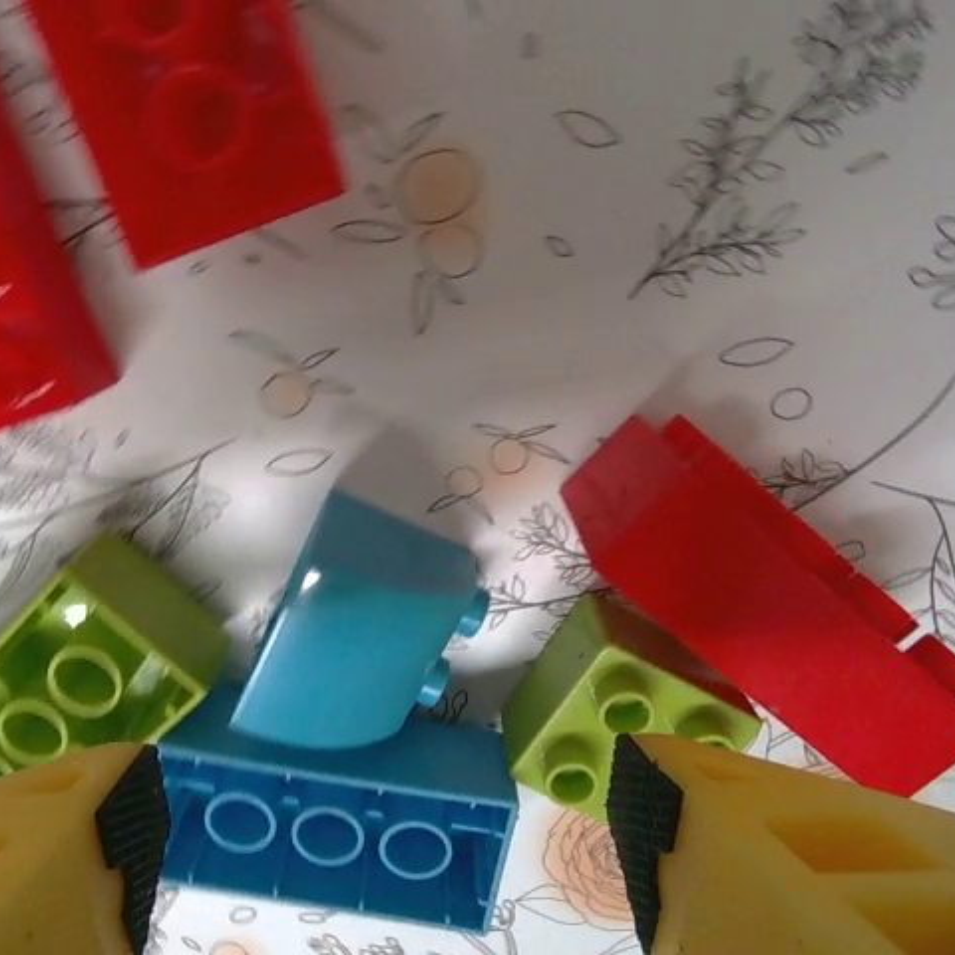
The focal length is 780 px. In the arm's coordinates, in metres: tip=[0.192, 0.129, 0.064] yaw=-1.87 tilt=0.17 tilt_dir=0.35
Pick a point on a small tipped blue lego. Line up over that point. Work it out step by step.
Small tipped blue lego: at (363, 615)
Spot straight below the gripper: (404, 645)
Offset right in the image ~ -0.006 m
Offset up in the image ~ 0.006 m
Image right, in the arm's axes = (cos(yaw), sin(yaw)) = (cos(-1.87), sin(-1.87)) = (-0.295, -0.956)
Image up, in the arm's axes = (-sin(yaw), cos(yaw)) = (0.956, -0.295)
Move = offset right * image right + offset up * image up = -0.006 * (-0.295, -0.956) + 0.006 * (0.956, -0.295) = (0.008, 0.004) m
New position = tip + move = (0.192, 0.129) + (0.008, 0.004) = (0.200, 0.133) m
Length of the move = sqrt(0.008**2 + 0.004**2) = 0.009 m
Lined up already (within 0.02 m)? 0.009 < 0.02, so yes
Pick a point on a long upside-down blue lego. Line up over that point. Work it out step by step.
Long upside-down blue lego: at (333, 838)
Spot straight below the gripper: (404, 645)
Offset right in the image ~ -0.014 m
Offset up in the image ~ -0.044 m
Image right, in the arm's axes = (cos(yaw), sin(yaw)) = (cos(-1.87), sin(-1.87)) = (-0.295, -0.956)
Image up, in the arm's axes = (-sin(yaw), cos(yaw)) = (0.956, -0.295)
Move = offset right * image right + offset up * image up = -0.014 * (-0.295, -0.956) + (-0.044) * (0.956, -0.295) = (-0.038, 0.026) m
New position = tip + move = (0.192, 0.129) + (-0.038, 0.026) = (0.154, 0.155) m
Length of the move = sqrt((-0.038)**2 + 0.026**2) = 0.046 m
Lined up already (within 0.02 m)? 0.046 >= 0.02, so no
